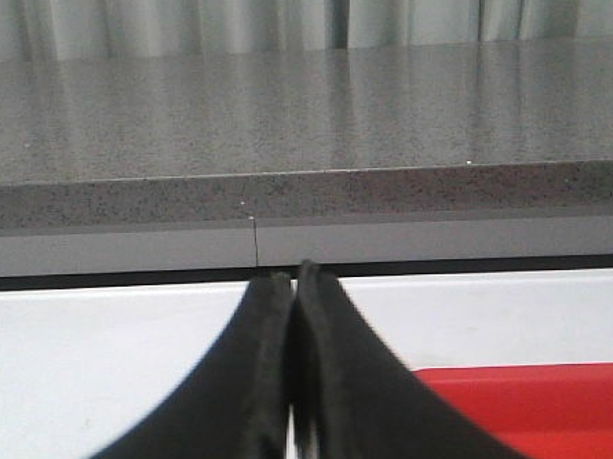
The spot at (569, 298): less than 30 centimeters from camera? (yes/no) No.
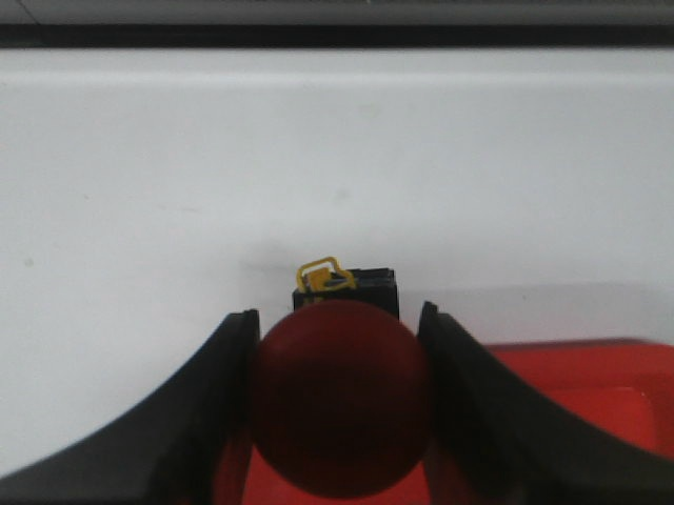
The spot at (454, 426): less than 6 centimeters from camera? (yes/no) No.
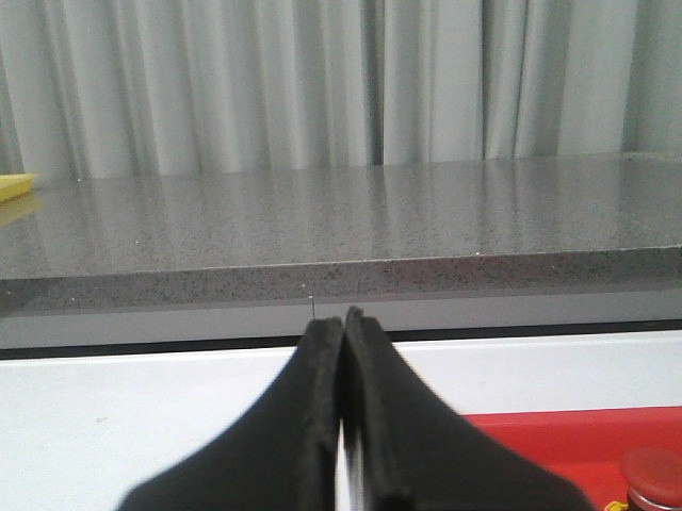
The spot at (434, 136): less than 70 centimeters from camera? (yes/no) No.
